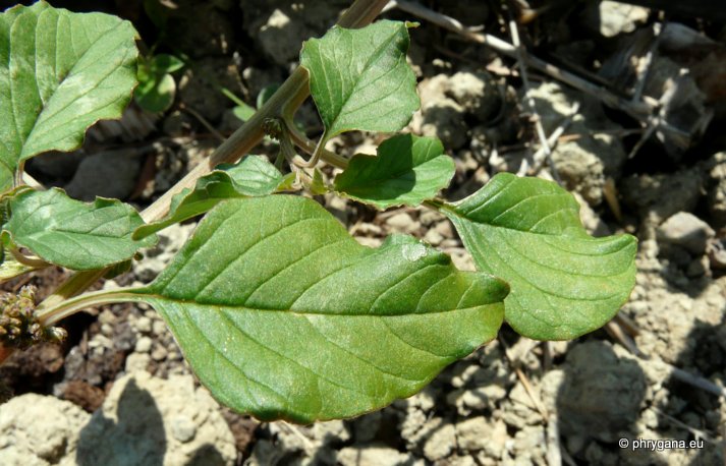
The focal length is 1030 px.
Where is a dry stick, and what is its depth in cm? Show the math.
Position in the image: (532, 101)
Edges: (511, 19), (558, 182)
Span in the image = √((558 - 511)² + (182 - 19)²) = 170 px
True span ≈ 3.2 cm
Distance from the camera = focal length × true span / span in the image = 1030 × 3.2 / 170 = 19.4 cm
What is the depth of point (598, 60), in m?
0.203
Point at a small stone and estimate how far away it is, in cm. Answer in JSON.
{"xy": [685, 232], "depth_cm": 18.2}
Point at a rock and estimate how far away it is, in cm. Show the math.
Position in the image: (584, 149)
Edges: (551, 82), (601, 200)
Span in the image = √((601 - 551)² + (200 - 82)²) = 128 px
True span ≈ 2.4 cm
Distance from the camera = focal length × true span / span in the image = 1030 × 2.4 / 128 = 19.3 cm
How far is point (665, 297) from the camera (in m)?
0.180
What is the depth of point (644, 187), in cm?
18.9
